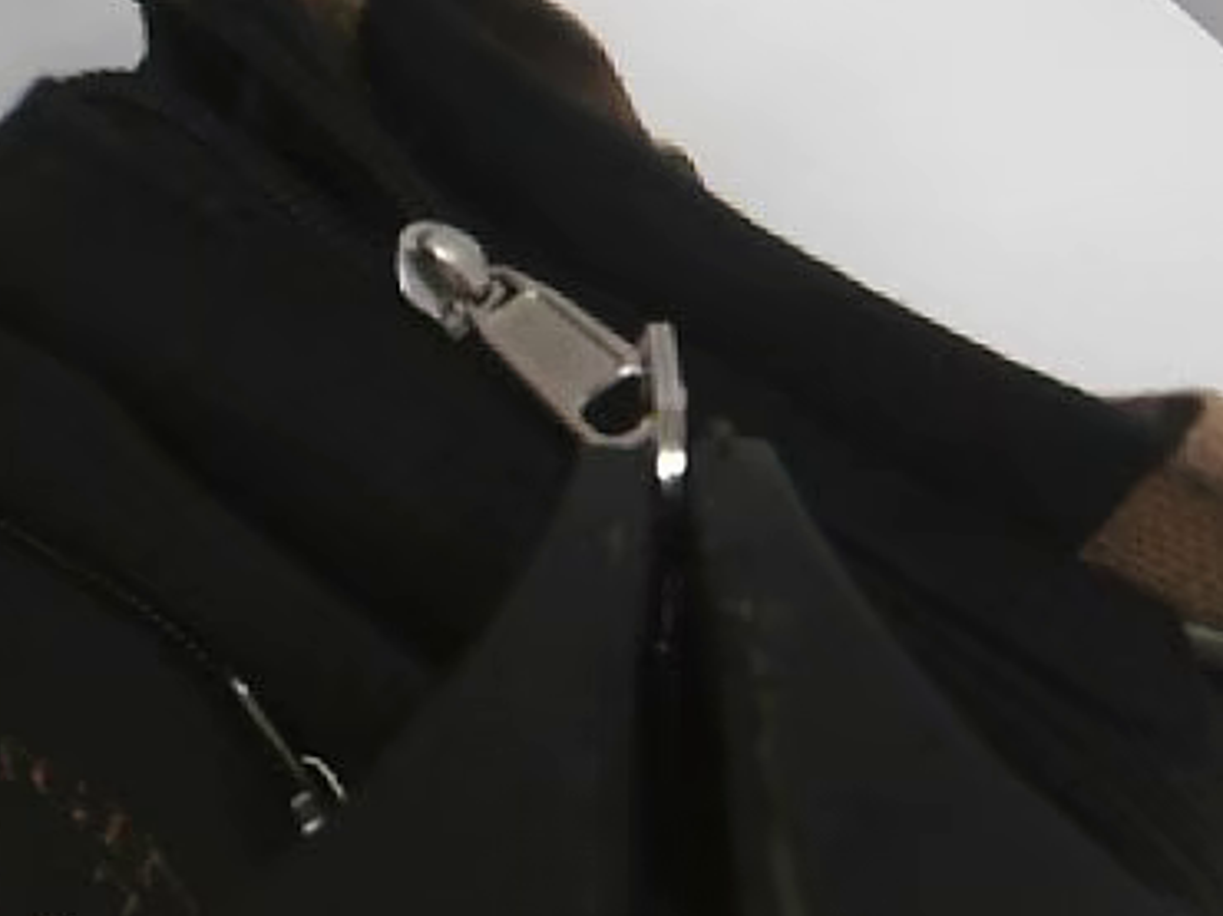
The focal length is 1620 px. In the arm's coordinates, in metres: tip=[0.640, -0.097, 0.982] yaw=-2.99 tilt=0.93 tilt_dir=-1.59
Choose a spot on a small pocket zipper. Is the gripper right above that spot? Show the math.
Small pocket zipper: pixel (276, 752)
Going straight down, the gripper lands at: (429, 896)
Offset right in the picture ≈ -0.028 m
Offset up in the picture ≈ -0.001 m
Picture right, in the arm's axes = (cos(yaw), sin(yaw)) = (cos(-2.99), sin(-2.99)) = (-0.989, -0.151)
Picture up, in the arm's axes = (-sin(yaw), cos(yaw)) = (0.151, -0.989)
Move = offset right × picture right + offset up × picture up = -0.028 × (-0.989, -0.151) + (-0.001) × (0.151, -0.989) = (0.028, 0.005) m
Target = tip + move = (0.640, -0.097) + (0.028, 0.005) = (0.668, -0.092) m
Length of the move = √(0.028² + 0.005²) = 0.028 m
Lined up (within 0.02 m)? 0.028 ≥ 0.02, so no
